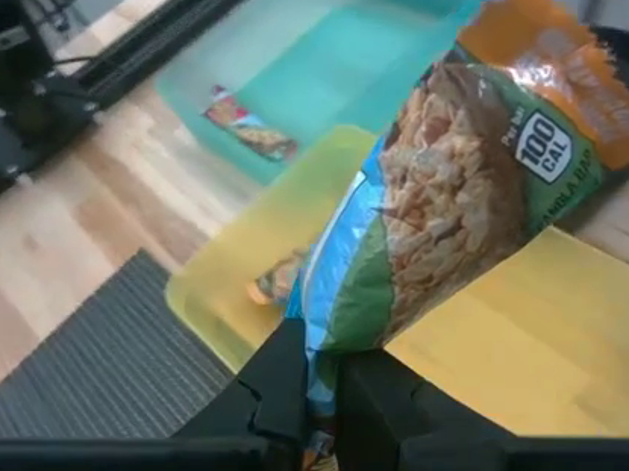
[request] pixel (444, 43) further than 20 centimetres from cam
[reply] Yes
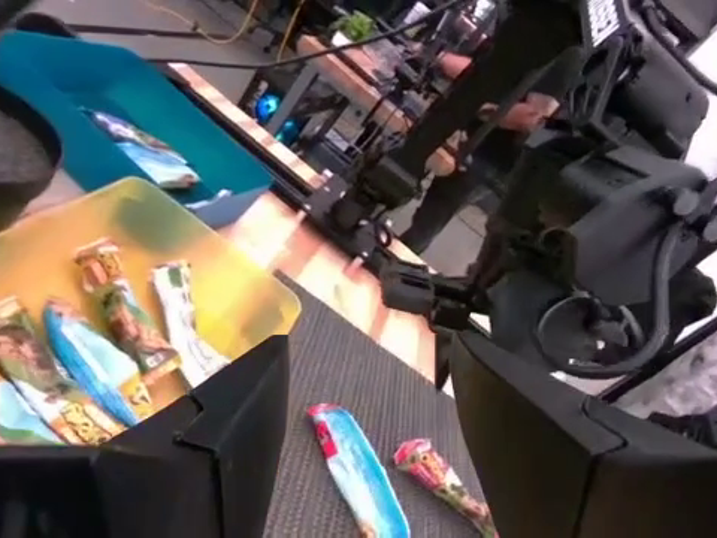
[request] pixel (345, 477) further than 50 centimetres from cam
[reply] No
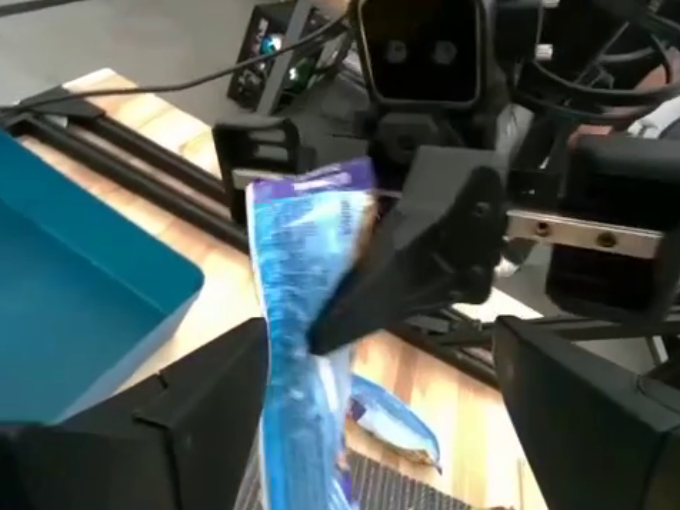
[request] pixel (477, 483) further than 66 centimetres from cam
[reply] No
